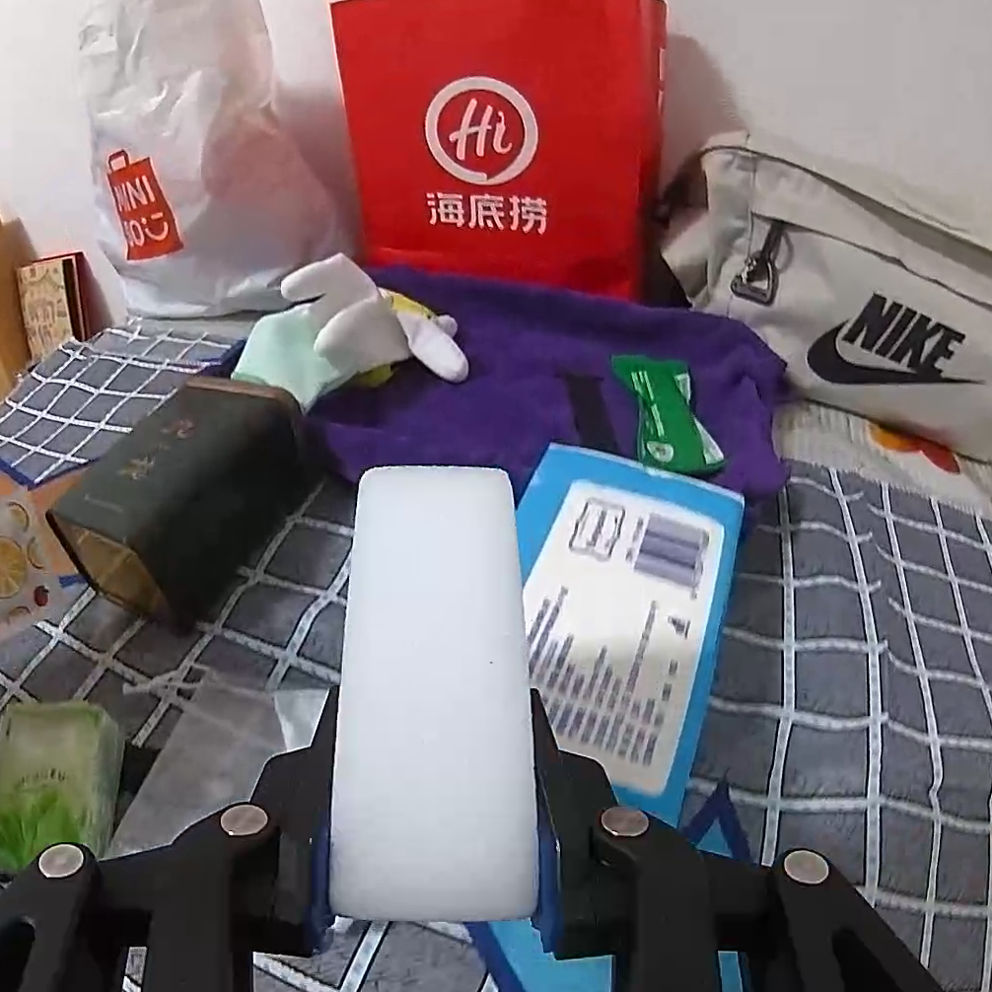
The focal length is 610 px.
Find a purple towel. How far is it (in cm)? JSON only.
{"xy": [521, 374], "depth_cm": 39.4}
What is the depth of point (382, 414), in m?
0.369
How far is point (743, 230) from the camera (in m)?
0.348
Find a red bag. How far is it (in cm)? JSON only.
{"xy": [490, 126], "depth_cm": 35.3}
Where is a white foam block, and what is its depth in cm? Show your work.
Pixel: (433, 648)
Endpoints: (339, 693), (531, 697)
Apparent size = √((531 − 339)² + (697 − 693)²) = 192 px
Physical size ≈ 3.0 cm
Depth = focal length × physical size ÷ apparent size = 610 × 3.0 ÷ 192 = 9.5 cm
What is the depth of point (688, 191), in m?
0.390
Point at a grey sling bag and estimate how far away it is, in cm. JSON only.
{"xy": [885, 314], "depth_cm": 30.2}
